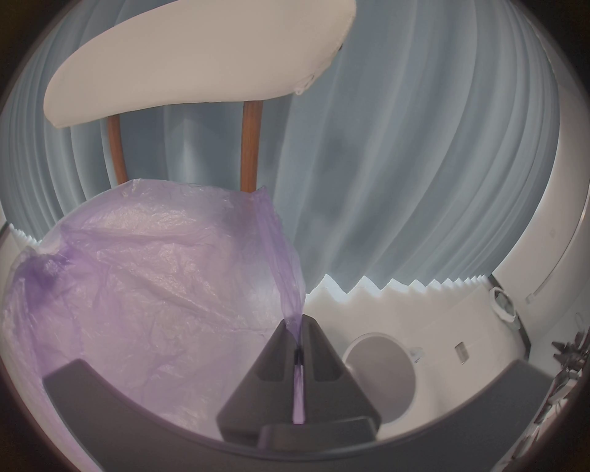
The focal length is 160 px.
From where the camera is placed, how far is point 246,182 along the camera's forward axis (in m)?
0.252

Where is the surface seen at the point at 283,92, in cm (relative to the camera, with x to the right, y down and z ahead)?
(-1.1, -14.1, 12.1)

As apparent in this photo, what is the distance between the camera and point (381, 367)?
35.6cm

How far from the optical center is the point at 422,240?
0.517m

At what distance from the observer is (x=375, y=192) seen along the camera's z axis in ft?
1.498

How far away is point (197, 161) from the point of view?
0.946 feet

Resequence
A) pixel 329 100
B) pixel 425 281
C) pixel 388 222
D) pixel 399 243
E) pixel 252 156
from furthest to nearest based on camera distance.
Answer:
pixel 425 281 → pixel 399 243 → pixel 388 222 → pixel 329 100 → pixel 252 156

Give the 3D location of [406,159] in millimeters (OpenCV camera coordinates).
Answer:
(310, -217, 357)

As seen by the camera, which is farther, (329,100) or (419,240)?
(419,240)

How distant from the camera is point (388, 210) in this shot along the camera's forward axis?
0.445m

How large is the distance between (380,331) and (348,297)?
0.209 meters

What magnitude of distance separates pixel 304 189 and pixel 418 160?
32.7cm

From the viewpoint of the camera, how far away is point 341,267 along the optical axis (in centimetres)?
65.0

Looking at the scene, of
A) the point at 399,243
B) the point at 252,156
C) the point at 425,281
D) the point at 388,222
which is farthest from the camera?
the point at 425,281

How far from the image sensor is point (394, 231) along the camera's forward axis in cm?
44.4

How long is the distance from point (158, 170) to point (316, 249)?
1.712 feet

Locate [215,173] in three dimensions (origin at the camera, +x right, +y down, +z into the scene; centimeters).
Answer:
(-18.3, -14.7, 32.9)

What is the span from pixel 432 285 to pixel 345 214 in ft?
3.276

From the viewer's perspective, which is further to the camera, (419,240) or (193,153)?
(419,240)

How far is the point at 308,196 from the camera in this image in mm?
434

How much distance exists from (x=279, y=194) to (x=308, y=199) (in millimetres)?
128

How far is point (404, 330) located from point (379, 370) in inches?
13.25

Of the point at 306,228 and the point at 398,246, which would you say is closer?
the point at 306,228
